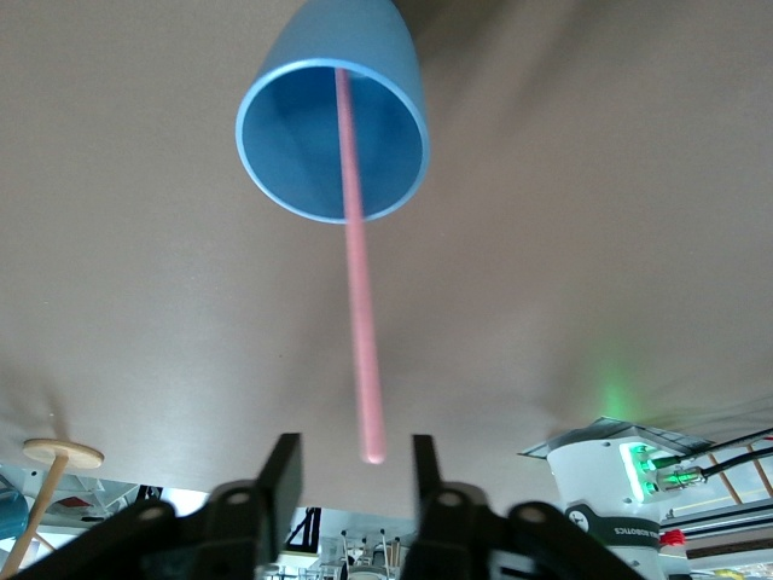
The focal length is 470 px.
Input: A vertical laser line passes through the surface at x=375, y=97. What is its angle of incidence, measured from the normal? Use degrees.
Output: 66
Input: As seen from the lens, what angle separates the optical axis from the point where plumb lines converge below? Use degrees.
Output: 53
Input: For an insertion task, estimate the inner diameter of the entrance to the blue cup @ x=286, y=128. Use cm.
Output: 7
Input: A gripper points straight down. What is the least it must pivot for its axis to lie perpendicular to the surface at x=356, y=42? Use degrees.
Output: 85
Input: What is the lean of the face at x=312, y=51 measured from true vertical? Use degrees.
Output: 3
